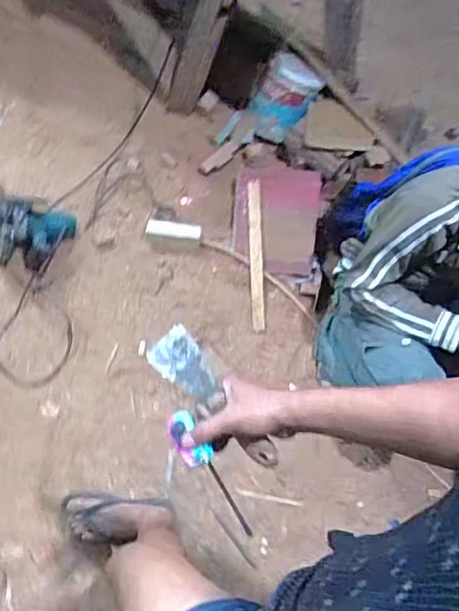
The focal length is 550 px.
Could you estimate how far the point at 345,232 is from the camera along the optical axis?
1.515 meters

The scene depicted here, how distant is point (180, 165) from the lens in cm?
163.8

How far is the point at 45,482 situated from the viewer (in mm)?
1292

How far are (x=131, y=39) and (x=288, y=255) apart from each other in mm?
795

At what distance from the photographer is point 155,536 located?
3.580ft

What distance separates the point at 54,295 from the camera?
1.494 metres

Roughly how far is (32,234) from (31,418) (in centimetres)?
47.9

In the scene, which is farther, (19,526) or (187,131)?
(187,131)

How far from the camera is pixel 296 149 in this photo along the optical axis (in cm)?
160.8

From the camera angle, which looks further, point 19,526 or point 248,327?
point 248,327

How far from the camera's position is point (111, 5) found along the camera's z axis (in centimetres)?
152.2

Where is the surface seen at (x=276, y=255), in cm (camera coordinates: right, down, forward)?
(12.5, -13.9, 157.2)

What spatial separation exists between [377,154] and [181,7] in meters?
0.669

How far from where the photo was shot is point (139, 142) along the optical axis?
5.235ft

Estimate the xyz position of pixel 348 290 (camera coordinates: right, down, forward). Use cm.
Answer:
(26.2, -3.2, 127.5)

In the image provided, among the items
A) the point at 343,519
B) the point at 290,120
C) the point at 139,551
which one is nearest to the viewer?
the point at 139,551

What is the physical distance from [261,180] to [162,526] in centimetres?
98.1

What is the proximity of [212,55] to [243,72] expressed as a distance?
0.186 m

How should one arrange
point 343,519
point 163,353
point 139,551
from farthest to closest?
point 343,519, point 139,551, point 163,353

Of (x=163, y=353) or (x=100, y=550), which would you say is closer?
(x=163, y=353)

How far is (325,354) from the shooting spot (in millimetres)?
1520

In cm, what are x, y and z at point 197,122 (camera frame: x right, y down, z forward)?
(-10.3, -55.5, 167.5)

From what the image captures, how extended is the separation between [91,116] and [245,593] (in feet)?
4.465
